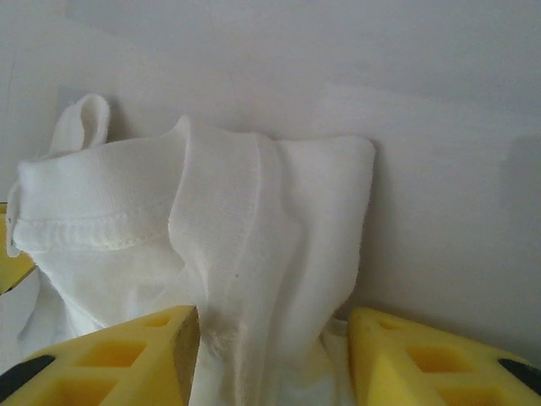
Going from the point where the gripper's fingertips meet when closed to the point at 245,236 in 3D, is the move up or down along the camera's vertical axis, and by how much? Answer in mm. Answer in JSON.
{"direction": "up", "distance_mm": 25}

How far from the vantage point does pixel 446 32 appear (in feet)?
0.26

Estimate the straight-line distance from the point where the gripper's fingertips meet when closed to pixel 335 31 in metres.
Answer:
0.09

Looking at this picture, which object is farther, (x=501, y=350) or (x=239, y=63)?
(x=239, y=63)

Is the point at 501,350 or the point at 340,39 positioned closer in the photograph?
the point at 501,350

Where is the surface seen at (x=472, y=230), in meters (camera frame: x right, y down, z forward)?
(0.047, 0.006, 0.076)

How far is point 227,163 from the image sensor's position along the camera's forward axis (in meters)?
0.09

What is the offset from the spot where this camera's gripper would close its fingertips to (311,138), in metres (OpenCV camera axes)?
(0.012, -0.054, 0.008)

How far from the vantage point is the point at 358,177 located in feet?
0.28

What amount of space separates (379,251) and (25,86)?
0.32 m

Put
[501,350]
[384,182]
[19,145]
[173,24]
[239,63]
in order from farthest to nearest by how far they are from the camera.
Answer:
[19,145], [173,24], [239,63], [384,182], [501,350]

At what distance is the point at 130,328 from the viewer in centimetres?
7.6

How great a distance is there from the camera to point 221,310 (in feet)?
0.27

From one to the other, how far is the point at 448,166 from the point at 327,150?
30 millimetres

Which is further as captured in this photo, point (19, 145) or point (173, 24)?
point (19, 145)

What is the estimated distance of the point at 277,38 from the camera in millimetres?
109

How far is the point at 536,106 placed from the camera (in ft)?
0.22

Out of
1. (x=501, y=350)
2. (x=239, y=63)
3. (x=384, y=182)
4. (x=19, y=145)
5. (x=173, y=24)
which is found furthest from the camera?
(x=19, y=145)

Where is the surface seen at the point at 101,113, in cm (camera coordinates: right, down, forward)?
(-9.1, -4.8, 17.8)

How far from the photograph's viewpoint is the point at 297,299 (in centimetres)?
8.0

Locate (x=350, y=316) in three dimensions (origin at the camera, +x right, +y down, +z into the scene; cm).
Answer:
(2.2, 3.1, 9.1)

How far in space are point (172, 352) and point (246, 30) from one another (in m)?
0.10

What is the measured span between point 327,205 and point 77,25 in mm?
216

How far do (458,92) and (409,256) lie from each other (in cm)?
4.1

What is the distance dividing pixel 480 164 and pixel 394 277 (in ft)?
0.11

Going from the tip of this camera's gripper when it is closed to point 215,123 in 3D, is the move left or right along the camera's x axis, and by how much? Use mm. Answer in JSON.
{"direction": "left", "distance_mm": 22}

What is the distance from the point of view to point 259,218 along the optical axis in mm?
84
